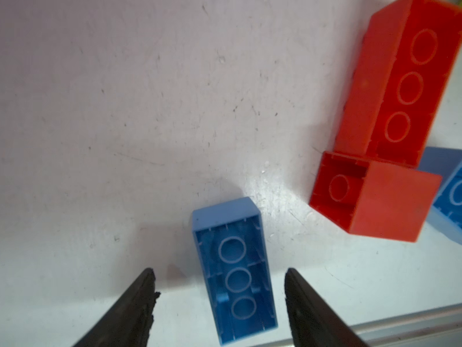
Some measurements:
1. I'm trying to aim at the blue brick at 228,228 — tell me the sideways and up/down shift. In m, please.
0.005 right, 0.024 up
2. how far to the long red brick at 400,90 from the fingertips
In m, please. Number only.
0.121
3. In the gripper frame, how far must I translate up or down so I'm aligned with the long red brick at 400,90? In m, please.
0.078 up
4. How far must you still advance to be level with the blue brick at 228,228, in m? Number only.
0.009
